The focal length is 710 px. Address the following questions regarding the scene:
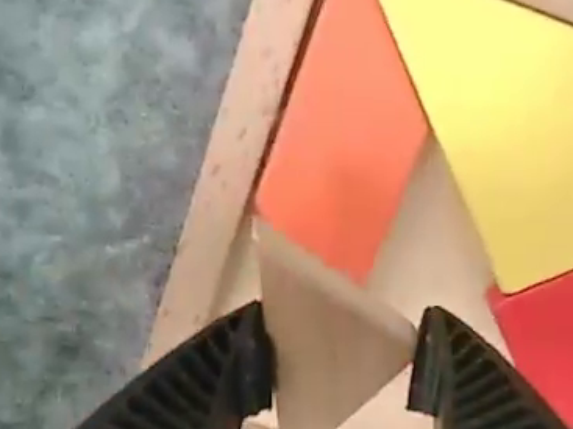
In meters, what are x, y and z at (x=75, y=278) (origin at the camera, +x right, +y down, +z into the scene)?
(-0.045, 0.014, 0.152)

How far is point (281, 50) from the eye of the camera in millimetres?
133

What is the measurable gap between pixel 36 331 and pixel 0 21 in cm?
6.5

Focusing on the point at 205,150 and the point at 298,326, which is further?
the point at 205,150

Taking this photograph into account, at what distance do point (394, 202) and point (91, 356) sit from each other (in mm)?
74

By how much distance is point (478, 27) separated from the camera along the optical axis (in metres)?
0.126

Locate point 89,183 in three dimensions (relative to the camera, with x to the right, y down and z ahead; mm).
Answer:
(-40, -6, 147)

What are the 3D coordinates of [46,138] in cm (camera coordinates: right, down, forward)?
(-4.9, -1.6, 14.6)

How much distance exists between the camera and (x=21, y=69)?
14.3 centimetres

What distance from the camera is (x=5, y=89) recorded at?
144mm

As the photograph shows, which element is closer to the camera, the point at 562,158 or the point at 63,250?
the point at 562,158

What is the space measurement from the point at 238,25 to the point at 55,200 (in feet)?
0.171

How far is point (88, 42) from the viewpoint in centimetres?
14.1

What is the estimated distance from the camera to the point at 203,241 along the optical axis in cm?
14.5

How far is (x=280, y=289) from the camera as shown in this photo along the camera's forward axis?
0.118 m

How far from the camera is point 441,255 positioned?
0.145 metres

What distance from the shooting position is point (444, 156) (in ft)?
0.446

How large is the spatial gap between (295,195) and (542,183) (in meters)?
0.047

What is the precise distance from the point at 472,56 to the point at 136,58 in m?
0.065

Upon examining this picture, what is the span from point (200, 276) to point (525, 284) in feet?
0.213
